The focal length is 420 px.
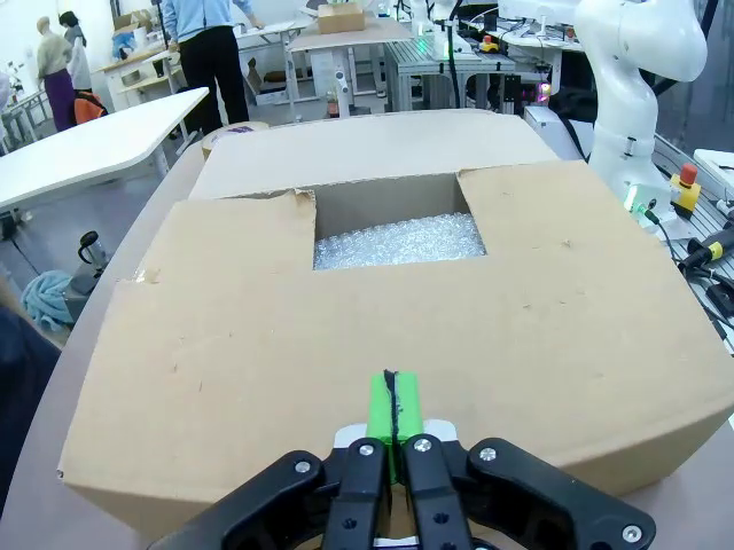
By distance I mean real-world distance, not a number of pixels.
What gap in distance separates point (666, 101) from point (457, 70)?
243.2 cm

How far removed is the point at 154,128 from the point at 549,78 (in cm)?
211.0

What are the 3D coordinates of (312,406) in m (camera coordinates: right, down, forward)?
(-0.021, 0.050, 0.158)

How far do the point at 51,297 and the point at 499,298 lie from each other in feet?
5.654

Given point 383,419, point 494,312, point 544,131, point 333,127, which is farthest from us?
point 544,131

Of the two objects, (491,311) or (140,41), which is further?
(140,41)

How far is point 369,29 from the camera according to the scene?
6.465 ft

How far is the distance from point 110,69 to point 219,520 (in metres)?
4.363

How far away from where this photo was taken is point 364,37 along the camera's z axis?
1757 mm

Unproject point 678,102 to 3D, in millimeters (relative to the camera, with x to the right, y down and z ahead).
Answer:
(2675, -1513, 2570)

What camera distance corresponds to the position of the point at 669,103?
269.1cm

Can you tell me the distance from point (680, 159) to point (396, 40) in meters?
2.605

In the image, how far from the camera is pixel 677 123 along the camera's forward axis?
8.749 feet

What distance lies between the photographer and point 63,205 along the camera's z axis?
263.4 centimetres

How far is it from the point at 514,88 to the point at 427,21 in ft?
2.247

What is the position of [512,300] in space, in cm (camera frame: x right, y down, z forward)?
(7.1, 1.0, 19.2)

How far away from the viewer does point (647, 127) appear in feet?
1.747

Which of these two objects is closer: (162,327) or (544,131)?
(162,327)

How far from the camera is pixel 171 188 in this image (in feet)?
1.923

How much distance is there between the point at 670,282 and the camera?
0.622 ft

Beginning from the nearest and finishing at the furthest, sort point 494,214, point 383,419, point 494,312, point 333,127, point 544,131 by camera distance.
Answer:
1. point 383,419
2. point 494,312
3. point 494,214
4. point 333,127
5. point 544,131

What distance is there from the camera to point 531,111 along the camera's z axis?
1857 millimetres
